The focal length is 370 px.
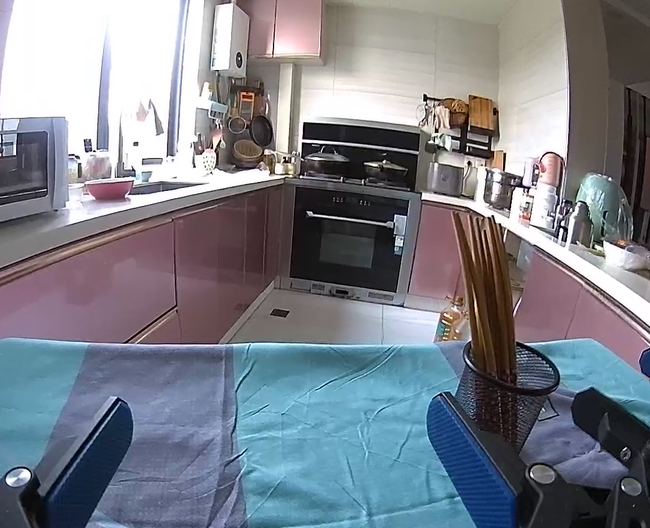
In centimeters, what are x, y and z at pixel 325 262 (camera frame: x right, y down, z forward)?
(0.7, -1.1, 249.8)

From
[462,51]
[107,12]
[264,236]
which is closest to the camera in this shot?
[107,12]

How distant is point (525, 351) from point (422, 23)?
297.3 cm

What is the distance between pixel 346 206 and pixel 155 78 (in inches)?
57.43

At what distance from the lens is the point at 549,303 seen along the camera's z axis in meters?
1.06

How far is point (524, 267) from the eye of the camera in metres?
1.42

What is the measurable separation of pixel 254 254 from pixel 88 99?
1.22 metres

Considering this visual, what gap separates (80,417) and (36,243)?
483 millimetres

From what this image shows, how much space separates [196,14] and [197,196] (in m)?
1.67

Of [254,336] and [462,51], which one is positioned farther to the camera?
[462,51]

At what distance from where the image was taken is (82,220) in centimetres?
68.6

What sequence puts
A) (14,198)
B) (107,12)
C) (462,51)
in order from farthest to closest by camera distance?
1. (462,51)
2. (107,12)
3. (14,198)

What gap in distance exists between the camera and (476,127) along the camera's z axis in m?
2.53

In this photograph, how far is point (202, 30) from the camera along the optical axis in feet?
6.55

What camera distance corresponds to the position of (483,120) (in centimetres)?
249.8

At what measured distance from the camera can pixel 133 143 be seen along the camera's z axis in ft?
4.97

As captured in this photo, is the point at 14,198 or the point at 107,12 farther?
the point at 107,12

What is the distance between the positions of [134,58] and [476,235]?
81.33 inches

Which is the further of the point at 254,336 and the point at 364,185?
the point at 364,185

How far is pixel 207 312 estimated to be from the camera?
1472 mm

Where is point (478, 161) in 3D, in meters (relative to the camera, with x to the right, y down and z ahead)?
(1.200, -0.797, 2.604)

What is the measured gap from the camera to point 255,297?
7.052ft

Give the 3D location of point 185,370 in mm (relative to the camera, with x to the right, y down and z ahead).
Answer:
(-141, 109, 346)
